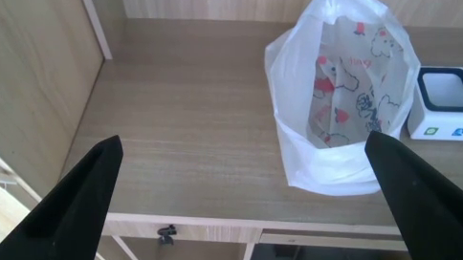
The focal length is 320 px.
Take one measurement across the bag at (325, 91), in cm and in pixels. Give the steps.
True size ≈ 20.0 cm
Opposite edges: (273, 101), (417, 74)
Size in the image = √((417 − 273)² + (101 − 74)²) = 147 px
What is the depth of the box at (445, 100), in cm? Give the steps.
True size ≈ 11.7 cm
Opposite edges: (445, 67), (445, 140)
Size in the image = 140 − 67 = 73 px
Depth = focal length × true size ÷ size in the image = 320 × 11.7 ÷ 73 = 51.3 cm
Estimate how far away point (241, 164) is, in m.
0.48
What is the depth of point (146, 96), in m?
0.56
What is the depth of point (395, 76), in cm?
45.6
